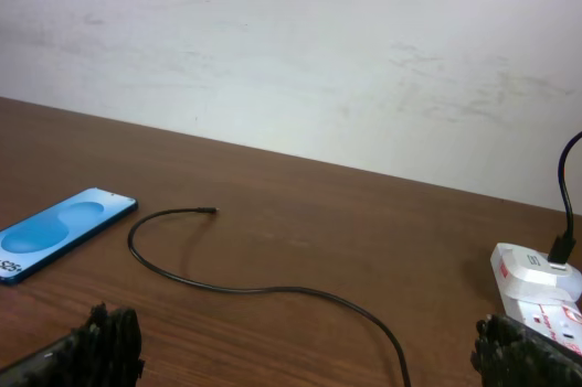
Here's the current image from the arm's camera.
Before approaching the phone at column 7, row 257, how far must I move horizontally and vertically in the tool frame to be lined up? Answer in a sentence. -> It's 0.286 m left and 0.116 m down in the gripper's frame.
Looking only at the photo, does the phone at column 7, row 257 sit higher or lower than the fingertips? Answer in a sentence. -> In the photo, the phone at column 7, row 257 appears higher than the fingertips.
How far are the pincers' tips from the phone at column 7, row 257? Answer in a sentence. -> From the fingertips, the distance to the phone at column 7, row 257 comes to 0.369 m.
